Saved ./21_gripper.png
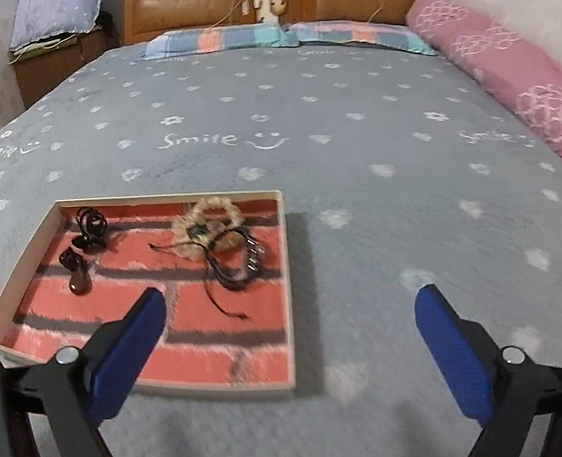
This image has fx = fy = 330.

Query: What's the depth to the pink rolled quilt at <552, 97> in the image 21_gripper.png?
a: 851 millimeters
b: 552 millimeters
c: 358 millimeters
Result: b
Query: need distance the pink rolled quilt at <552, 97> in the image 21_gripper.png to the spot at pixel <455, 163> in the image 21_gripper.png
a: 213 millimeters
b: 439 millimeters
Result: b
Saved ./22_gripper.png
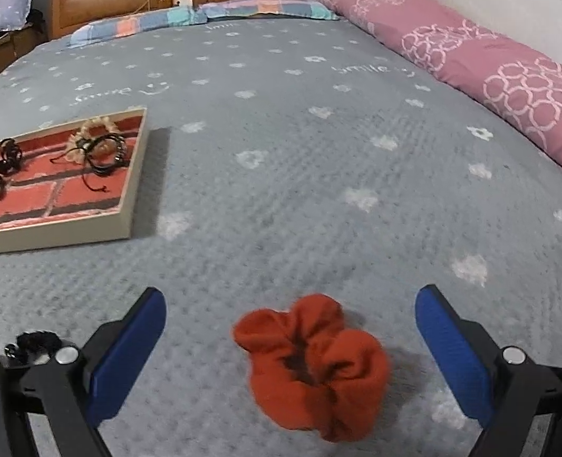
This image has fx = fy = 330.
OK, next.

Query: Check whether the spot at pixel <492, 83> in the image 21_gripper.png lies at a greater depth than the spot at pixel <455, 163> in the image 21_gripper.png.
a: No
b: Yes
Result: b
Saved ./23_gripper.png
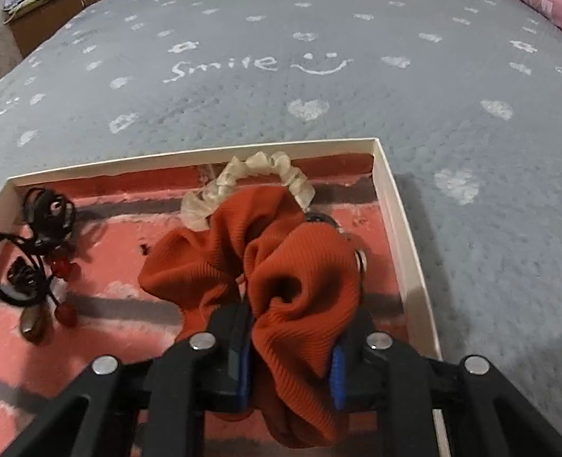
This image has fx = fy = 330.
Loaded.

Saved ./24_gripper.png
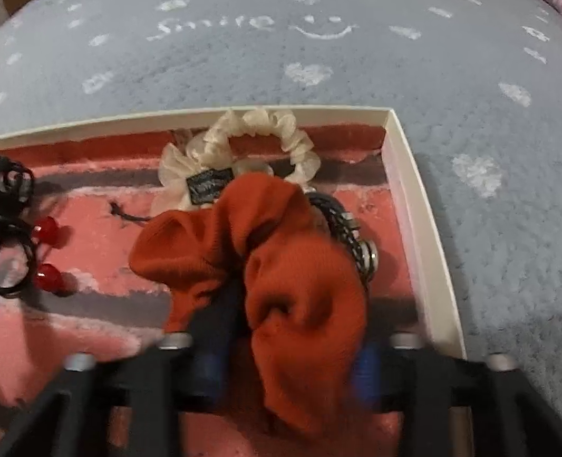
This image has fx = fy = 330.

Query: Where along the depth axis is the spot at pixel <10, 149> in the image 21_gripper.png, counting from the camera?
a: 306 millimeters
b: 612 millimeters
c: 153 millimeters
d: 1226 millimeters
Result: b
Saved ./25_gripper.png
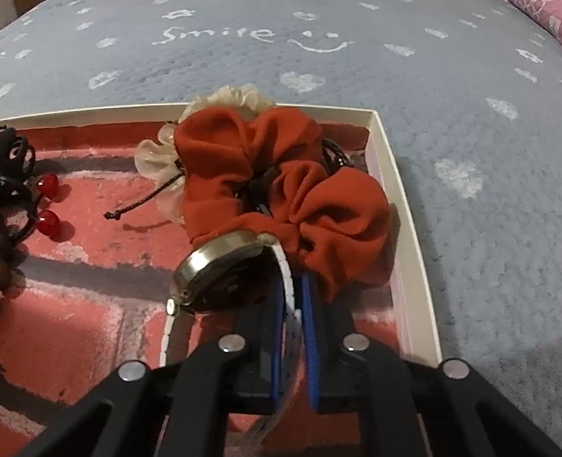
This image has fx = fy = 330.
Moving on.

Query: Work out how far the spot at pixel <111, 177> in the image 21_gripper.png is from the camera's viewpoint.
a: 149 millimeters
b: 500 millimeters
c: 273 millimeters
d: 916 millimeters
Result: b
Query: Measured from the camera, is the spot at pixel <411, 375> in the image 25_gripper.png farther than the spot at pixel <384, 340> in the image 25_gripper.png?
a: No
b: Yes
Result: a
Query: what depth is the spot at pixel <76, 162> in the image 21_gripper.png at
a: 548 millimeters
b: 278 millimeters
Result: a
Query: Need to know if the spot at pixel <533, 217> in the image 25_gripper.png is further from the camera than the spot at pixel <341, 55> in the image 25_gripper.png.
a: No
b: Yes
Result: a
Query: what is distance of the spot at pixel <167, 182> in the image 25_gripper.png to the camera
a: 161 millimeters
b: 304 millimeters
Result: a
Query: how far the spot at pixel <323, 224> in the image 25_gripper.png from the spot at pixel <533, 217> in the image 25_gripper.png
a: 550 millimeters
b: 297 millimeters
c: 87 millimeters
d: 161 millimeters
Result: d
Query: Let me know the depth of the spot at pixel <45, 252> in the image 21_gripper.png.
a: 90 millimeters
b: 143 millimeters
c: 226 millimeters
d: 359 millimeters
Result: d
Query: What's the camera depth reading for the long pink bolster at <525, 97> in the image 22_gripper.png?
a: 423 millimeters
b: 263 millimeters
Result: a
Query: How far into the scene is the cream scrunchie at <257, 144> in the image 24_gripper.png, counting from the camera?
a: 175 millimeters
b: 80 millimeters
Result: a
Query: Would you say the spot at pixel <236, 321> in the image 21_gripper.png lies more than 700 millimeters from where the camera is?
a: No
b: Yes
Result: a
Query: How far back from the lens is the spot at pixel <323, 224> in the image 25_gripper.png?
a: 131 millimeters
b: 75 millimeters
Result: a
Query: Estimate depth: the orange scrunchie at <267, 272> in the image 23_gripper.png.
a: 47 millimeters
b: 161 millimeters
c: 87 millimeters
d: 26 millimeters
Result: c
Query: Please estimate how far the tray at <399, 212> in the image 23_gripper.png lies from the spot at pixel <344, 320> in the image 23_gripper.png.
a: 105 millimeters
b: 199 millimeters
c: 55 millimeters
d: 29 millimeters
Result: a
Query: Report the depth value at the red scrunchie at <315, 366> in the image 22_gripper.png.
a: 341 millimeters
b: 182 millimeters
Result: b
